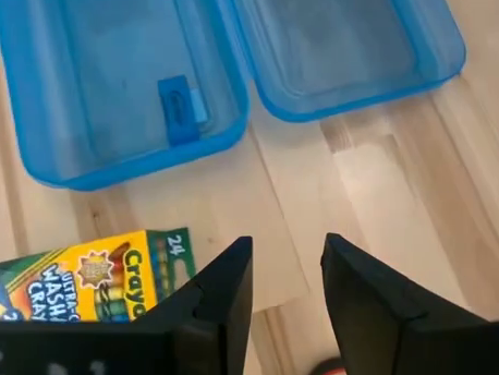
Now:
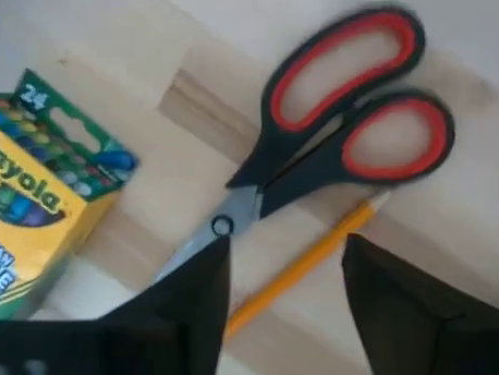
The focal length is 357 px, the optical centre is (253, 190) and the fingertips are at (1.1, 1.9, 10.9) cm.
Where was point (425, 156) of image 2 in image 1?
out of view
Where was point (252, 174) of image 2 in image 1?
out of view
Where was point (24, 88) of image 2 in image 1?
[175, 236]
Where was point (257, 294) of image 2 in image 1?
out of view
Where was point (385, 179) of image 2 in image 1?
out of view
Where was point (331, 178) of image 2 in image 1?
out of view
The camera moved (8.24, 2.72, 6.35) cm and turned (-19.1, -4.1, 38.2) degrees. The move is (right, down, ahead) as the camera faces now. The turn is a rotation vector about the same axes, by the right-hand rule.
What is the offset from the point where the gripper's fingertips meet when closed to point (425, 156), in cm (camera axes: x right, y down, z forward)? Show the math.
In image 1: out of view, so can't triangulate
Estimated depth ≈ 15.5 cm
Right of the camera = (x - centre x) · depth / focal length = (425 - 253) · 15.5 / 357 = 7.5 cm
Down from the camera = (y - centre y) · depth / focal length = (156 - 190) · 15.5 / 357 = -1.5 cm
From the fingertips = (right, down, depth) - fingertips = (7.5, -1.5, 15.5) - (1.1, 1.9, 10.9) = (6.4, -3.4, 4.6) cm
Between the fingers? no
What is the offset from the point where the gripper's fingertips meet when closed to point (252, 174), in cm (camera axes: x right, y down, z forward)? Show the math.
In image 1: out of view, so can't triangulate
Estimated depth ≈ 16.6 cm
Right of the camera = (x - centre x) · depth / focal length = (252 - 253) · 16.6 / 357 = 0.0 cm
Down from the camera = (y - centre y) · depth / focal length = (174 - 190) · 16.6 / 357 = -0.7 cm
From the fingertips = (right, down, depth) - fingertips = (0.0, -0.7, 16.6) - (1.1, 1.9, 10.9) = (-1.1, -2.6, 5.7) cm
Between the fingers? no
